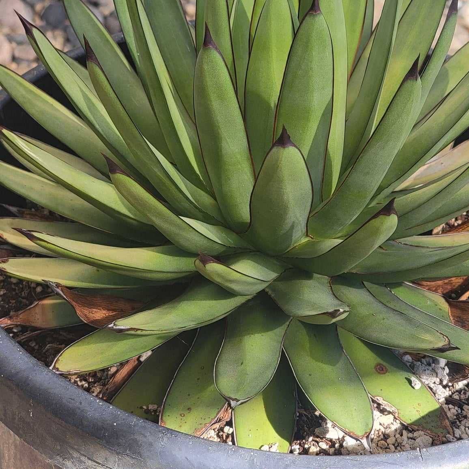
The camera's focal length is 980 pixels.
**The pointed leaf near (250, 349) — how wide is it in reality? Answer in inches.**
My estimate is 1.4 inches.

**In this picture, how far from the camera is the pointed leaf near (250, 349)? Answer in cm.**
Roughly 62.2 centimeters from the viewpoint.

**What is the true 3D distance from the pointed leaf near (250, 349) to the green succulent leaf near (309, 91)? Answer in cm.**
My estimate is 16.7 centimeters.

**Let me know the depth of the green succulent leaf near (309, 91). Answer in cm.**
Roughly 60.9 centimeters.

